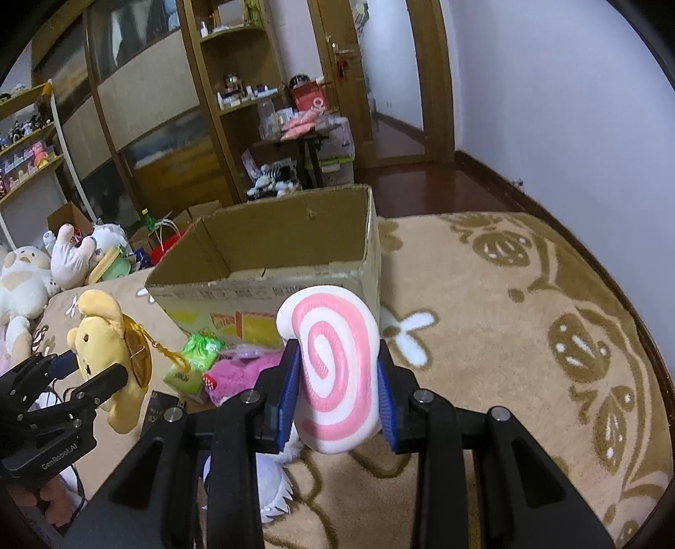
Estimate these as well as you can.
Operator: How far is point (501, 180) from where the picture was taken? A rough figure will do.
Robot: It's about 130 cm away.
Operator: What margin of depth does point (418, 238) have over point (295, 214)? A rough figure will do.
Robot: It's 5 cm farther away.
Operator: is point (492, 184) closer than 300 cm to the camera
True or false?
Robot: true
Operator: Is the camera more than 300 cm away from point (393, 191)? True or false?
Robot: false
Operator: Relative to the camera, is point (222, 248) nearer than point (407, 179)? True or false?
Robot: true
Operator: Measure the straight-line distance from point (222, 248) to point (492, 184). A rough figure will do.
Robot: It's about 170 cm.
